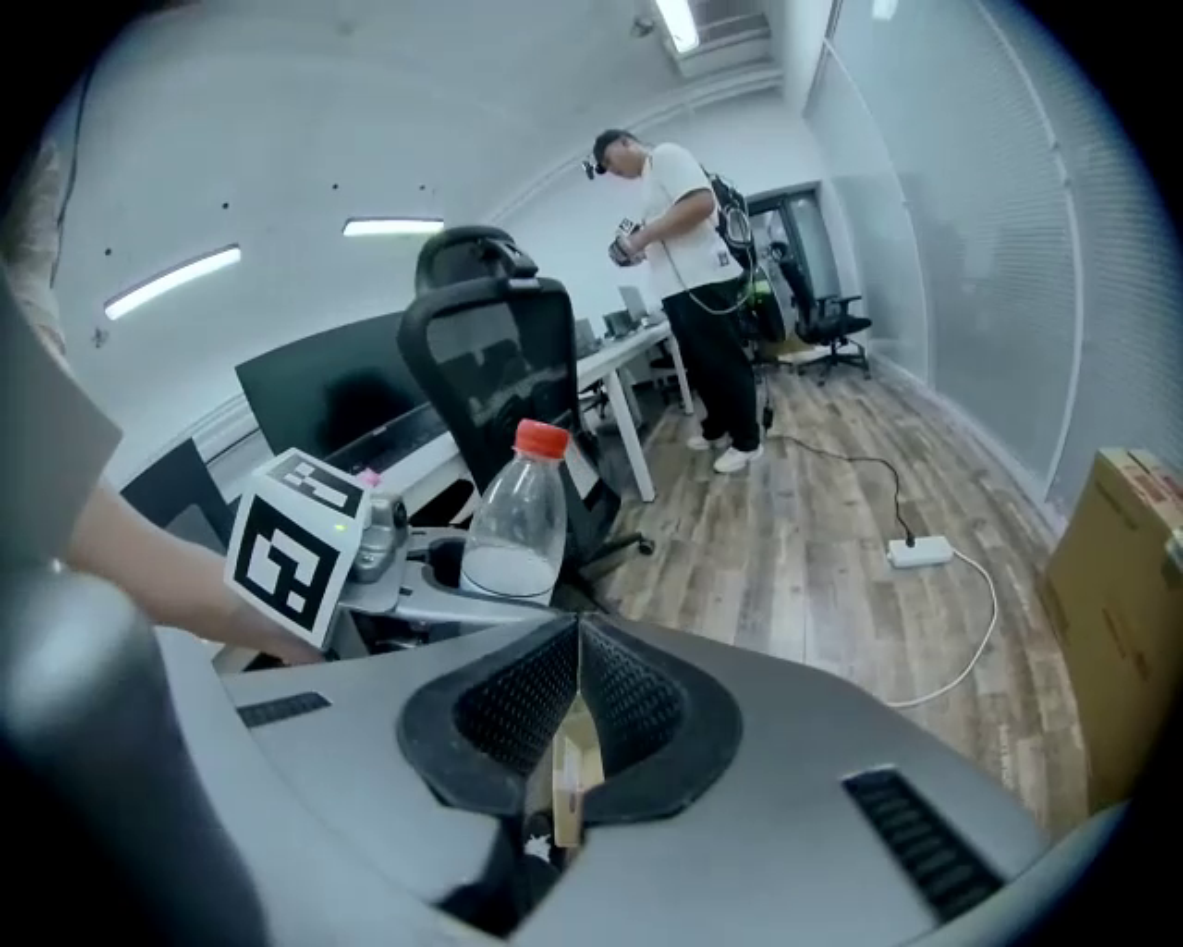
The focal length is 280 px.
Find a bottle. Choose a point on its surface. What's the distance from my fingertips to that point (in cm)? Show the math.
Where the fingertips would meet: pixel (566, 610), depth ≈ 10.7 cm
Bottle: pixel (514, 518), depth ≈ 14.9 cm
Forward = object depth − fingertip depth = 14.9 − 10.7 = 4.2 cm
Right of the fingertips ≈ -3.1 cm
Down from the fingertips ≈ -3.1 cm
Straight-line distance = √(forward² + right² + down²) = √(4.2² + (-3.1)² + (-3.1)²) = 6.1 cm
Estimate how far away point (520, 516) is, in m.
0.149
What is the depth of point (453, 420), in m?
0.482
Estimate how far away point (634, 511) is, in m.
1.449
